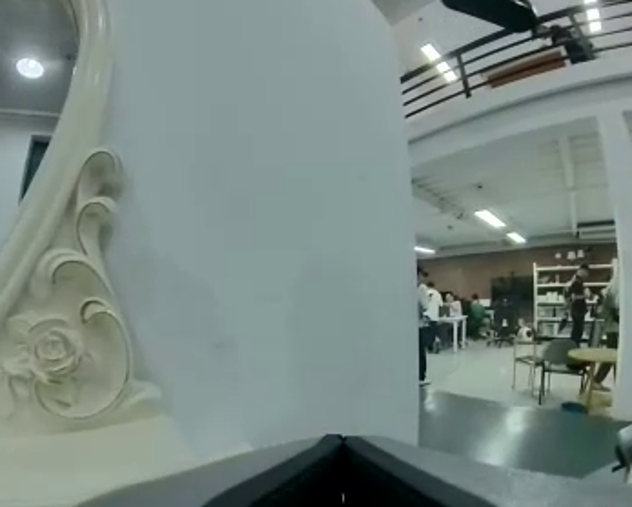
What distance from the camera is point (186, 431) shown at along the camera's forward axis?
31.2cm

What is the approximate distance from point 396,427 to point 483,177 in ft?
11.970

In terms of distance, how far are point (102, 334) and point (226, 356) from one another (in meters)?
0.173

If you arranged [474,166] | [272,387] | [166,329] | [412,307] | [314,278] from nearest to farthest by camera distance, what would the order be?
[166,329] → [272,387] → [314,278] → [412,307] → [474,166]

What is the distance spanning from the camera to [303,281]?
494mm

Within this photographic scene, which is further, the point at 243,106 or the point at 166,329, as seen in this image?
the point at 243,106

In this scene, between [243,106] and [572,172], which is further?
[572,172]

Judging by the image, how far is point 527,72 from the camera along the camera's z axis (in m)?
2.022

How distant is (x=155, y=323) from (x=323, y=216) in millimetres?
356

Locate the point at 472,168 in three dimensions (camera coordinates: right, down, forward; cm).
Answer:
(183.4, -107.0, 298.2)

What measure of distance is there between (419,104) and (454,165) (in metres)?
0.852

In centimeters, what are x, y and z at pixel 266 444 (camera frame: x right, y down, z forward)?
(-8.7, 30.8, 38.1)

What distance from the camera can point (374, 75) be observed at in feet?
2.598

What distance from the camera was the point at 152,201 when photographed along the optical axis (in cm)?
34.4

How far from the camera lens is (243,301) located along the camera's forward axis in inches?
16.20

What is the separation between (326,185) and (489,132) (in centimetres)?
249.9

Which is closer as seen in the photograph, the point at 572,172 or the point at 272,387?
the point at 272,387

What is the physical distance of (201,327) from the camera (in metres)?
0.363

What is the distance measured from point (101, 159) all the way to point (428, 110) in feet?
11.156

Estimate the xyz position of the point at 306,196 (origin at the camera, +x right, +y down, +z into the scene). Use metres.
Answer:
(-0.018, -0.110, 0.529)

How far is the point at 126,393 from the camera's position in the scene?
0.258 m

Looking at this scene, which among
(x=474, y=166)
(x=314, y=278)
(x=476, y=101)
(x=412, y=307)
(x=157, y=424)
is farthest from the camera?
(x=474, y=166)

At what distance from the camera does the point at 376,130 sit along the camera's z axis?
0.739 m
